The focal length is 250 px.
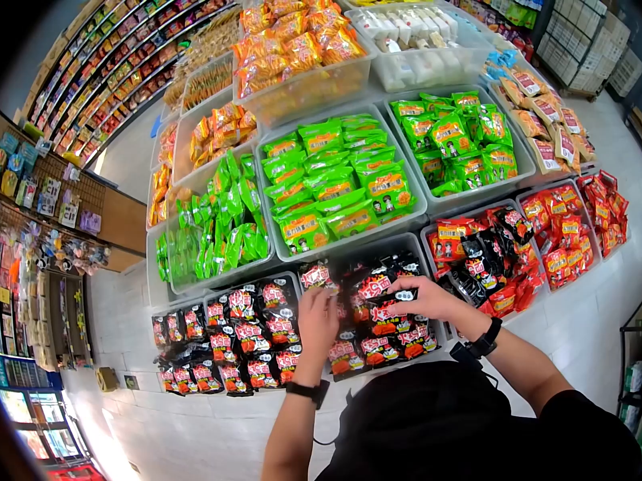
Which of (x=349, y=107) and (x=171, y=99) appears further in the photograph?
(x=171, y=99)

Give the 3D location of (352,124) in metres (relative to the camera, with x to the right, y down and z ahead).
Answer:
(0.065, -0.255, 0.498)

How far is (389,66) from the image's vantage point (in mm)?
447

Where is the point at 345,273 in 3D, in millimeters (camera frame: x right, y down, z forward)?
(62, 82, 612)

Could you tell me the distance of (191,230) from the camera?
801mm

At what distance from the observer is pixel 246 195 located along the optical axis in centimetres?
51.6

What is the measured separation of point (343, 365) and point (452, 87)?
2.486ft

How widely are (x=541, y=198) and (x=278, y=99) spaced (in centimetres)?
76.8

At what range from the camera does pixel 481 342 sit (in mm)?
329

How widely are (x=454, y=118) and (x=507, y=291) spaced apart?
17.07 inches

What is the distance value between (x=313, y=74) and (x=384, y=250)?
475mm

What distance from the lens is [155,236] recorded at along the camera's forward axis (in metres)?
0.808

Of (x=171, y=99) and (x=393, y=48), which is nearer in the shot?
(x=393, y=48)

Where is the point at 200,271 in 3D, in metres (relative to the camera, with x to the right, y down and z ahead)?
(-0.305, 0.078, 0.566)

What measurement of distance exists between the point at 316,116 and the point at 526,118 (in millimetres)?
546

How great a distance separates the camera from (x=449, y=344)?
19.20 inches

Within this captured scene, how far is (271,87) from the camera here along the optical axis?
40.5 cm

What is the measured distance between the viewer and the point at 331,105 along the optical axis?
530mm

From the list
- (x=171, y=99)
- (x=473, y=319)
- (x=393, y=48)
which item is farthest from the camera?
(x=171, y=99)

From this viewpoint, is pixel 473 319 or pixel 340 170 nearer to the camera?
pixel 473 319

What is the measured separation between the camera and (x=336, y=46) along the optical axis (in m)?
0.366

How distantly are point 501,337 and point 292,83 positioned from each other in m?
0.616

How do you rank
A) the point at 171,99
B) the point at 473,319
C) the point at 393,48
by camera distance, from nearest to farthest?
the point at 473,319
the point at 393,48
the point at 171,99
